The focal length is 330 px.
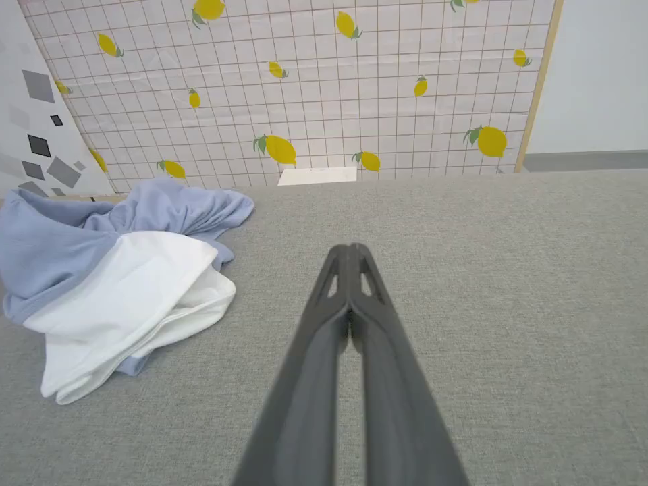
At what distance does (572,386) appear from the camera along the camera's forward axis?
0.657ft

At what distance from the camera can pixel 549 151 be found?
1.056m

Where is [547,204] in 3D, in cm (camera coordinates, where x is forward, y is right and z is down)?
(35.1, 24.8, -4.2)

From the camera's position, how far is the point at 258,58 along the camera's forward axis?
0.792m

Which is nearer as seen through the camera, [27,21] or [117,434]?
[117,434]

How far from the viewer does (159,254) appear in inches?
10.15

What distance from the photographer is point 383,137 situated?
89.0 cm

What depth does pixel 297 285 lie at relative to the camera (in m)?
0.292

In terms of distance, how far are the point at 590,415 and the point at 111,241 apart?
336 millimetres

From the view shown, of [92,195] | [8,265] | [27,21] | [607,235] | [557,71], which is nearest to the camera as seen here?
[8,265]

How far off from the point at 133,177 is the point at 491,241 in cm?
106.4

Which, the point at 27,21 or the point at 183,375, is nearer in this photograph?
the point at 183,375

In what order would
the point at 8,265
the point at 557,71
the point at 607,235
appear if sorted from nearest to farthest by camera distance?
the point at 8,265 → the point at 607,235 → the point at 557,71

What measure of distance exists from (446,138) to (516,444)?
0.833m

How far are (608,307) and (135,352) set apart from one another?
1.151ft

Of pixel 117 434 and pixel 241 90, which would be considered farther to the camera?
pixel 241 90

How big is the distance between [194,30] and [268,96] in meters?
0.222

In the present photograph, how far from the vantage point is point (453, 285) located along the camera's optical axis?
0.271 meters

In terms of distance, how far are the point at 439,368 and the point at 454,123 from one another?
2.603 ft

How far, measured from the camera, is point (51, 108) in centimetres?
90.7

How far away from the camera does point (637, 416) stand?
7.17 inches

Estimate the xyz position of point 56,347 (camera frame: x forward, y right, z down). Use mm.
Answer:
(237, -190, 74)

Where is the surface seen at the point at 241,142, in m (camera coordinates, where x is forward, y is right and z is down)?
(0.937, -0.233, -0.289)
